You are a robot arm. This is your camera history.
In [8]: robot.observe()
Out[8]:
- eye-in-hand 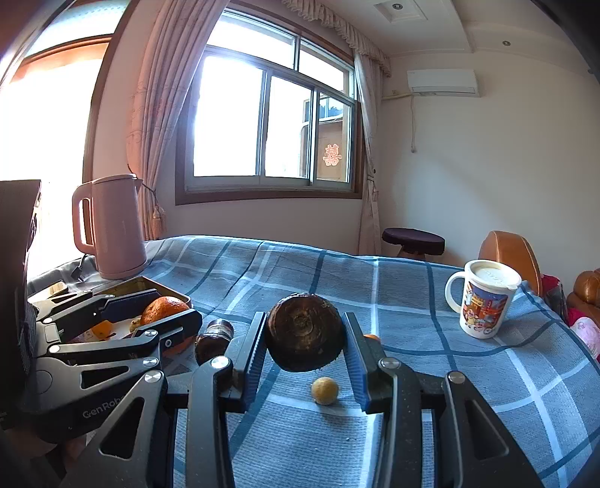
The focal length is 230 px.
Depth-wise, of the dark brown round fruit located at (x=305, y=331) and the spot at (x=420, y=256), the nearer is the dark brown round fruit located at (x=305, y=331).
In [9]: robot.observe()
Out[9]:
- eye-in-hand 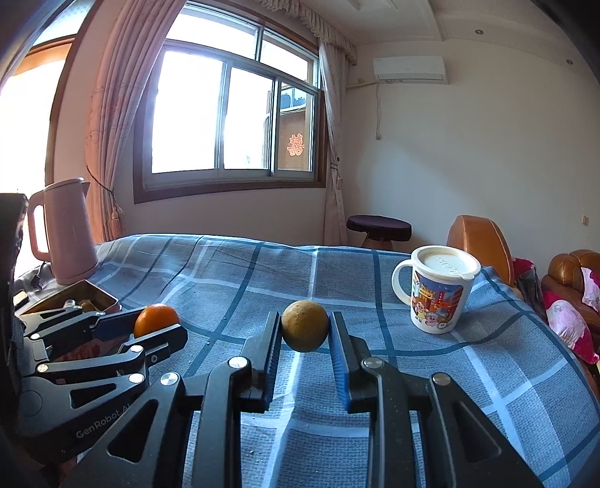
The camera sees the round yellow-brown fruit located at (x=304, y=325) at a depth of 0.3 feet.
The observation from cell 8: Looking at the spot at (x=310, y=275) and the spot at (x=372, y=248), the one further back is the spot at (x=372, y=248).
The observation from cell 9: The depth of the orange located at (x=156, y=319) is 0.4 feet.
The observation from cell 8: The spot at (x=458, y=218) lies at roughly 6.2 feet from the camera.
